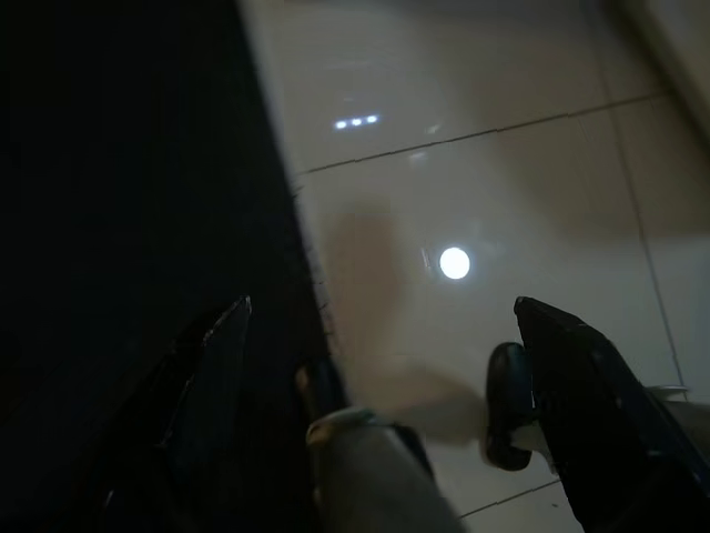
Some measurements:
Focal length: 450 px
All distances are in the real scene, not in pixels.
measured distance the spot at (537, 27) to the spot at (291, 261): 652 mm
the spot at (328, 430)–the spot at (667, 110) distance: 884 mm
distance from camera to the spot at (667, 110): 831 mm
depth at the spot at (375, 215): 670 mm
the spot at (537, 27) z distance from camera: 837 mm
measured depth of the spot at (328, 430): 327 mm
estimated depth of the spot at (503, 383): 638 mm
